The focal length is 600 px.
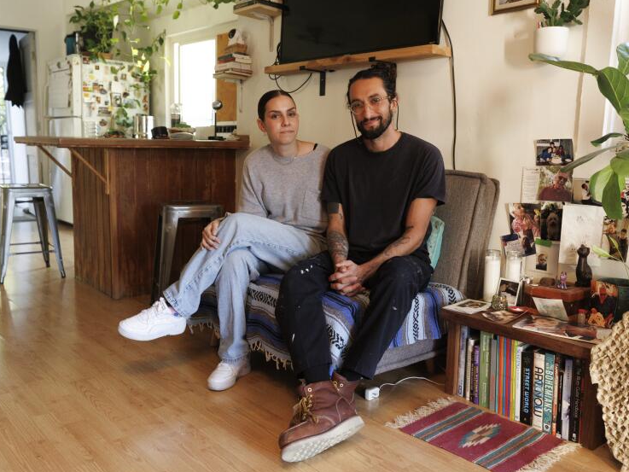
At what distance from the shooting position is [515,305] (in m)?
2.29

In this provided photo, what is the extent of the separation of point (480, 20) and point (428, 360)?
1.43 meters

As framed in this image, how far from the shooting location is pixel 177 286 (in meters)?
2.35

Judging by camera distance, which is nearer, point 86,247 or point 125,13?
point 86,247

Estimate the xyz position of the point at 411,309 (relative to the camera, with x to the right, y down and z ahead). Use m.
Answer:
(0.35, 0.27, 2.18)

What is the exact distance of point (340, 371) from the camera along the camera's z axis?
6.59ft

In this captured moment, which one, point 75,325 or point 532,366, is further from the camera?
point 75,325

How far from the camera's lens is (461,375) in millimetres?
2244

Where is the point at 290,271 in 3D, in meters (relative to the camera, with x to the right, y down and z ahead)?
(-0.09, 0.13, 2.17)

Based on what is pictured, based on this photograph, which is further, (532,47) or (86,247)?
(86,247)

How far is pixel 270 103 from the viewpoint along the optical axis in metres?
2.55

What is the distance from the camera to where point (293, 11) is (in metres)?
3.36

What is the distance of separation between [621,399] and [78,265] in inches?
130

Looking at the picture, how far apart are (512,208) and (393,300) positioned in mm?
790

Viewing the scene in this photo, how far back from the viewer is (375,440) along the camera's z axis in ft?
6.25

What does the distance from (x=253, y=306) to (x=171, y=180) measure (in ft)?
5.17

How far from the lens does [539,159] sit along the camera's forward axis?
2.36 m

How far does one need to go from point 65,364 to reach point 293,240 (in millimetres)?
1085

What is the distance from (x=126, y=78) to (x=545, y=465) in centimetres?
502

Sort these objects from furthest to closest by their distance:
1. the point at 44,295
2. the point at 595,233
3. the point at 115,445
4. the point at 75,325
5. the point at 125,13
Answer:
the point at 125,13 → the point at 44,295 → the point at 75,325 → the point at 595,233 → the point at 115,445

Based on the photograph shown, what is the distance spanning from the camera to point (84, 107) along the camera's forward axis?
17.9 ft

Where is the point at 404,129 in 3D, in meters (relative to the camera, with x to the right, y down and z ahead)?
(0.43, -0.51, 2.89)

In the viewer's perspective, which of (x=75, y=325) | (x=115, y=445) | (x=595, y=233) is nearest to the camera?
(x=115, y=445)
